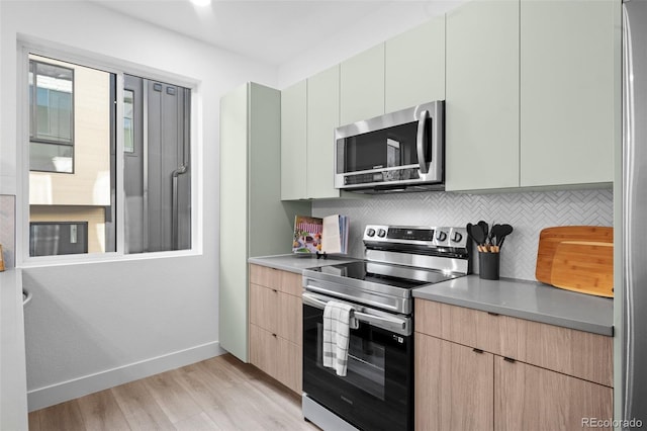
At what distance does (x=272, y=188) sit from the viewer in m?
2.90

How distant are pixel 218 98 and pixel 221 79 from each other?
182 millimetres

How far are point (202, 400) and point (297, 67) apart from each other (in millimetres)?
2808

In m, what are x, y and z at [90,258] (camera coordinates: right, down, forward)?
(-1.69, 0.31, 2.63)

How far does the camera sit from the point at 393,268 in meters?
2.27

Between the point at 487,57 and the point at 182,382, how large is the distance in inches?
111

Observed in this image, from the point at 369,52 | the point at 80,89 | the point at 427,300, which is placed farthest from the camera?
the point at 80,89

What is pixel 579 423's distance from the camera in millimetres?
1172

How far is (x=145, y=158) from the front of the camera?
2.90 metres

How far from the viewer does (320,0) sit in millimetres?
2494

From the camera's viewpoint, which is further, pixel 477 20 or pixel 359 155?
pixel 359 155

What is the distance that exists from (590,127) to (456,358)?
1.03 metres

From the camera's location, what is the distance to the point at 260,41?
121 inches

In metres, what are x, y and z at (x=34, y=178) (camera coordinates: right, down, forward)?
(-1.93, -0.25, 2.43)

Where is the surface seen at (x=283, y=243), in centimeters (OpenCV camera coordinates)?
(-33, 23, 298)

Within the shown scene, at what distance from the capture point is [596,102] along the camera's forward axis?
1.34 metres

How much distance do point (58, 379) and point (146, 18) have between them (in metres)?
2.59

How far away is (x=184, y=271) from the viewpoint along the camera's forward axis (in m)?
2.94

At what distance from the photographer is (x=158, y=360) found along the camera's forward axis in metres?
2.80

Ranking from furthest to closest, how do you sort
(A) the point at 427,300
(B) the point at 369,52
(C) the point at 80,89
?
(C) the point at 80,89 > (B) the point at 369,52 > (A) the point at 427,300

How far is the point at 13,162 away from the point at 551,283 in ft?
10.0

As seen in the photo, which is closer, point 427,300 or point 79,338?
point 427,300

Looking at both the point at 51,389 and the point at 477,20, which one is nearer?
the point at 477,20
